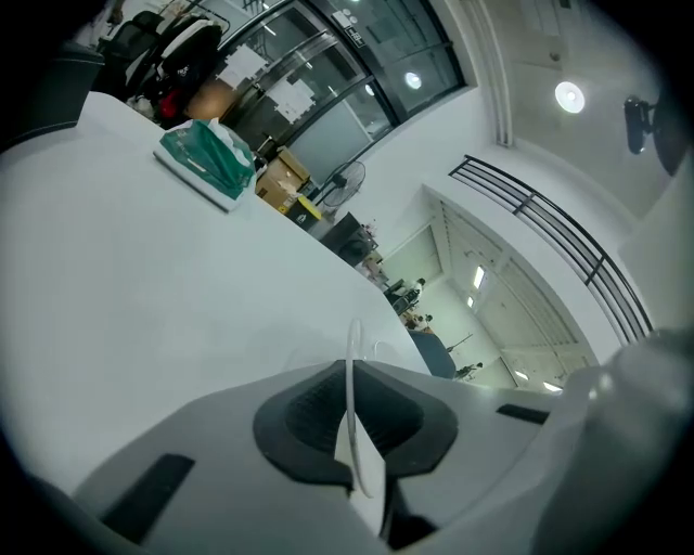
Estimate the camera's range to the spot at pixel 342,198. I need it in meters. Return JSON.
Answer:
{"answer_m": 2.569}
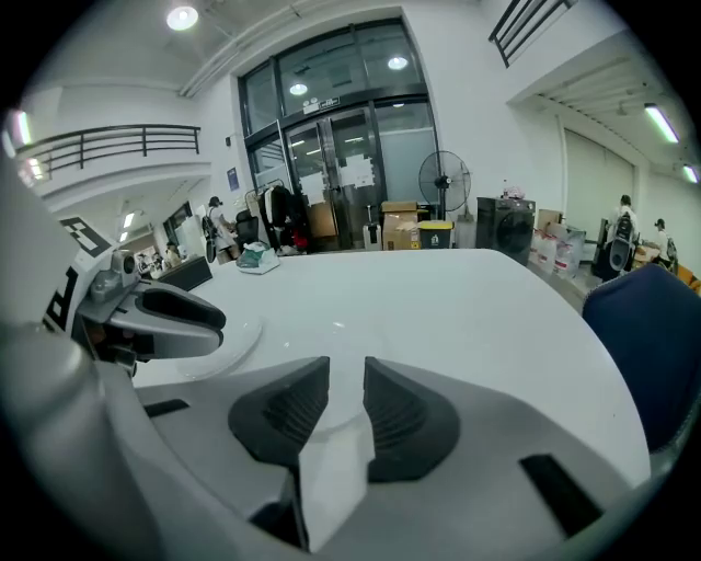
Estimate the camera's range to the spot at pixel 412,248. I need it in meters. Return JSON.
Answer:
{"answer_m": 2.018}
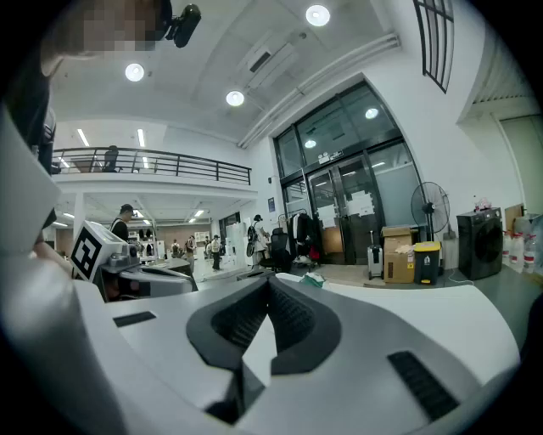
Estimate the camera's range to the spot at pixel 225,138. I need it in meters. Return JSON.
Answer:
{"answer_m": 4.412}
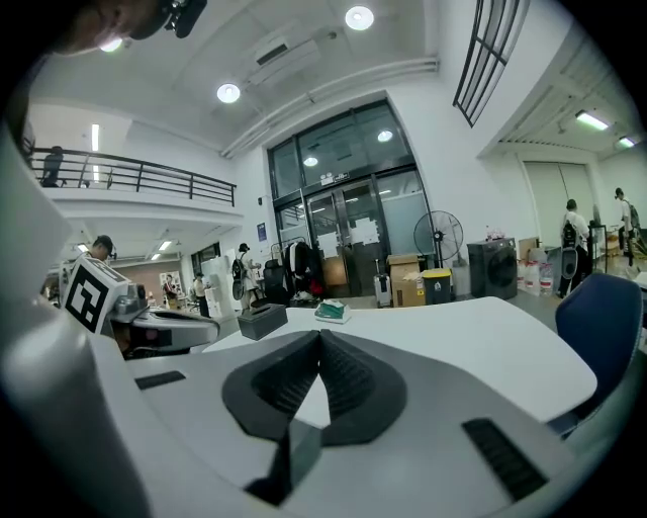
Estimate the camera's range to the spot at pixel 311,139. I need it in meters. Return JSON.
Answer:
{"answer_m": 3.523}
